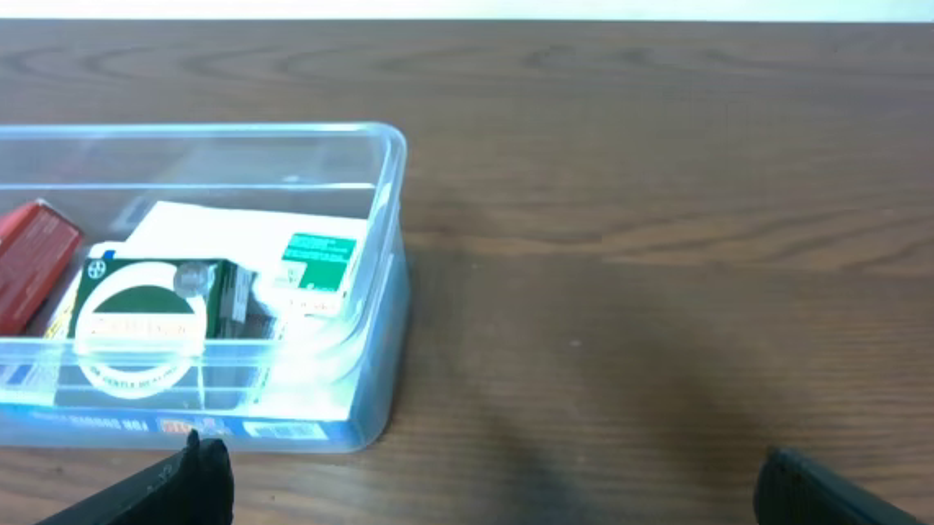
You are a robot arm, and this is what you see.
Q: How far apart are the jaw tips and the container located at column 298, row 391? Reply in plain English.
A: Estimated at 15.3 cm.
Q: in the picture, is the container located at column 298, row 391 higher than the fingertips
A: Yes.
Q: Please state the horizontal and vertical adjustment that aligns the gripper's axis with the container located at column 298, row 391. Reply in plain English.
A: You'd move 8.3 cm to the left and 6.0 cm down.
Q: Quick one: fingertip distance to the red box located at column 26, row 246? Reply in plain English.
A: About 30.2 cm.
